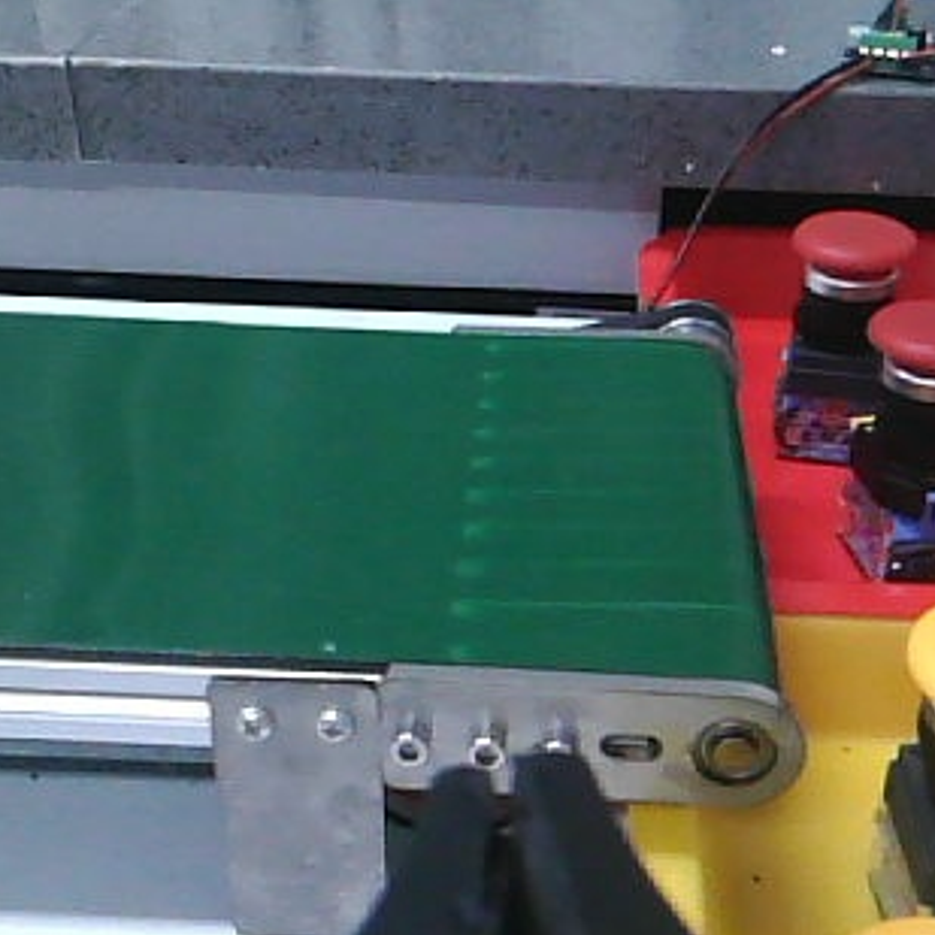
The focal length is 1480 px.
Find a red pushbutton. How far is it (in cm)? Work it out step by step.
Location: (854, 246)
Edge pixels: (794, 245), (915, 245)
Apparent span = 915 - 794 = 121 px
Real span ≈ 3.6 cm
Distance from the camera = focal length · real span / apparent span = 1480 · 3.6 / 121 = 44.0 cm
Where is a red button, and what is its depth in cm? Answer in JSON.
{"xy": [927, 337], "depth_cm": 39.3}
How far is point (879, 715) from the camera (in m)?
0.369
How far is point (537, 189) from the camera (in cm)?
57.0
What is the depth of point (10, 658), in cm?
29.6
